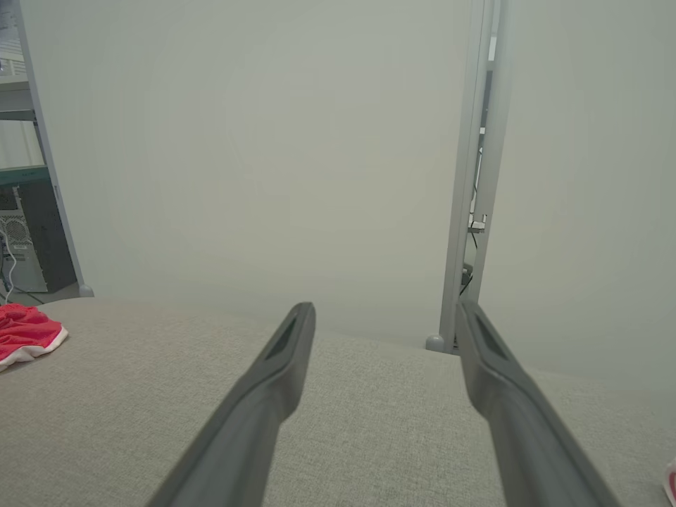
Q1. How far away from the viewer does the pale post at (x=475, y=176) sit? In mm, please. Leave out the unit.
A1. 609

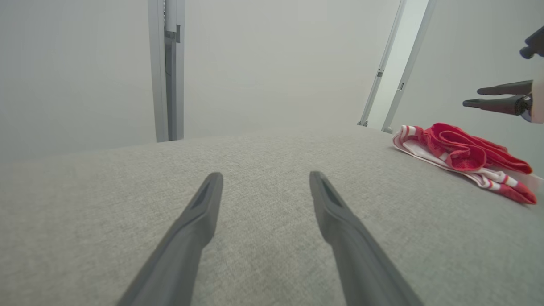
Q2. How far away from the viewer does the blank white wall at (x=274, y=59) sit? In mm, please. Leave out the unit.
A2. 654

